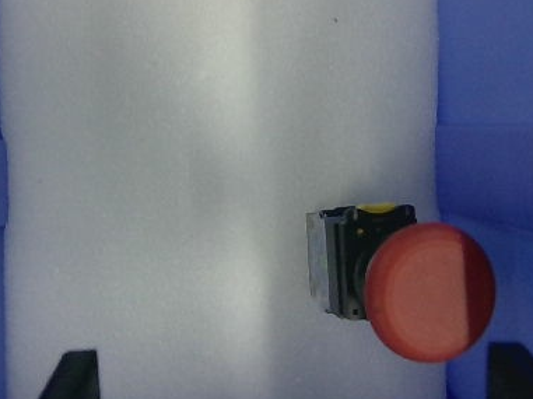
The estimated width of the red cap is four centimetres.
